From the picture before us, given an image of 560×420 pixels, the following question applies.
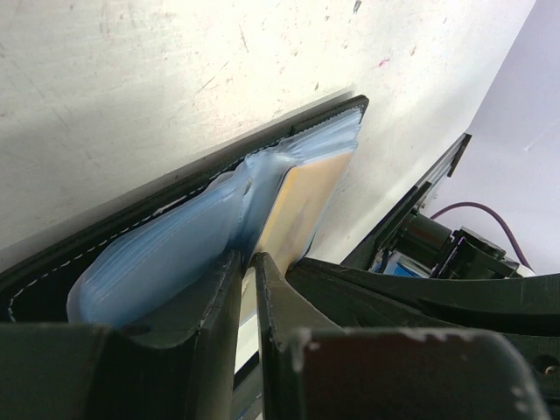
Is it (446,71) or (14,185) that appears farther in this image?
(446,71)

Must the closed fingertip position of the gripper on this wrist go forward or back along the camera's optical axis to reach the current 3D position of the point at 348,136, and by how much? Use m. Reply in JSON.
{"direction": "forward", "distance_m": 0.019}

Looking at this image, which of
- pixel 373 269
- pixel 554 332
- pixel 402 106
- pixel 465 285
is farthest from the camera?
pixel 373 269

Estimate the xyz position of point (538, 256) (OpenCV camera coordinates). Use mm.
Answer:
(491, 89, 738)

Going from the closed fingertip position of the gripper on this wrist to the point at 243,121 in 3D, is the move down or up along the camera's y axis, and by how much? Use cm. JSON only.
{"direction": "up", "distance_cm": 4.6}

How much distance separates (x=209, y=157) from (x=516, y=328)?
5.64 inches

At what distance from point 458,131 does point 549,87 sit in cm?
17.5

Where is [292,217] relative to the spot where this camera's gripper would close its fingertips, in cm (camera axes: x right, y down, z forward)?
(1.8, -1.6, 1.2)

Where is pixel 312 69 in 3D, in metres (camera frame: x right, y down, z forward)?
(0.012, -0.050, 0.135)

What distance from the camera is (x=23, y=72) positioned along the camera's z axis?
5.9 cm

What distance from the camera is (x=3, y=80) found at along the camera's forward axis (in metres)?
0.057

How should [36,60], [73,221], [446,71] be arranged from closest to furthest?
[36,60] → [73,221] → [446,71]

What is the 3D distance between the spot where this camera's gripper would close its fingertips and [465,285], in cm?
10.4

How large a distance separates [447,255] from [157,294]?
0.455 metres

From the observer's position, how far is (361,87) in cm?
18.2

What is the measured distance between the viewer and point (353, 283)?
187 mm

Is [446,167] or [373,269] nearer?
[373,269]

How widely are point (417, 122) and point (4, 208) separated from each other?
1.020 ft

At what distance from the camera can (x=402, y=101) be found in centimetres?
25.1

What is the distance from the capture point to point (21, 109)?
6.2 cm

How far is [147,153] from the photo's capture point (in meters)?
0.090

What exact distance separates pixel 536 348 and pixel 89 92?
16.8 cm

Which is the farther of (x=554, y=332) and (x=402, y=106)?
(x=402, y=106)

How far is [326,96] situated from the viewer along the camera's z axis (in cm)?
15.7

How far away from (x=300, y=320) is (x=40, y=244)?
0.058 m

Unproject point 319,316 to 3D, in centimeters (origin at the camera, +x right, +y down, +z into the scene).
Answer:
(0.9, 2.3, 8.2)

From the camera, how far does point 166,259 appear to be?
0.105 meters
